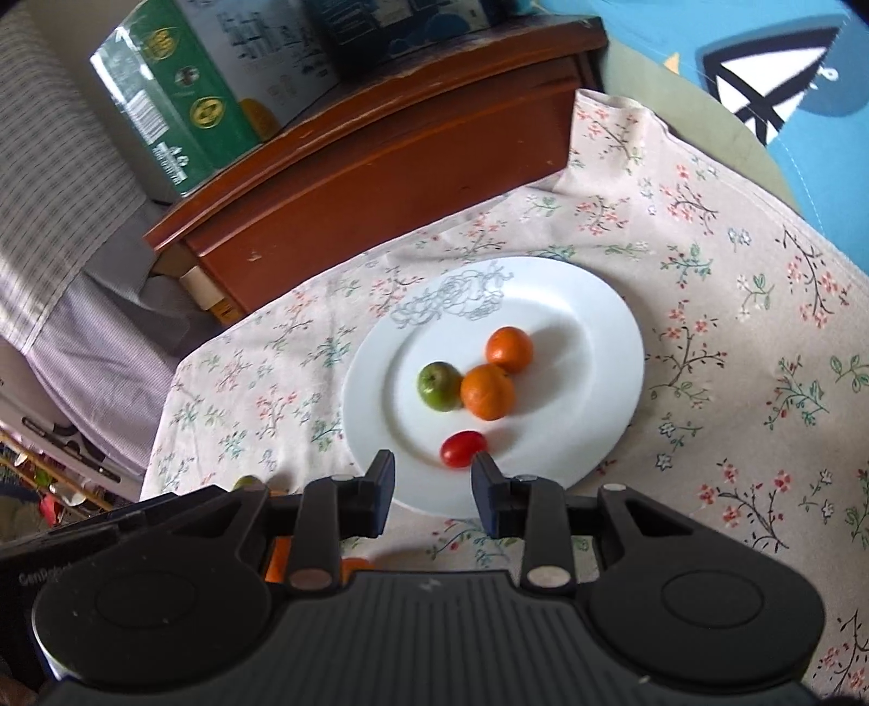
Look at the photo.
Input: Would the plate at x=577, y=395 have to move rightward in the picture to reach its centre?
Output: no
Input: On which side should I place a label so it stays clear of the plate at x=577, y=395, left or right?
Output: left
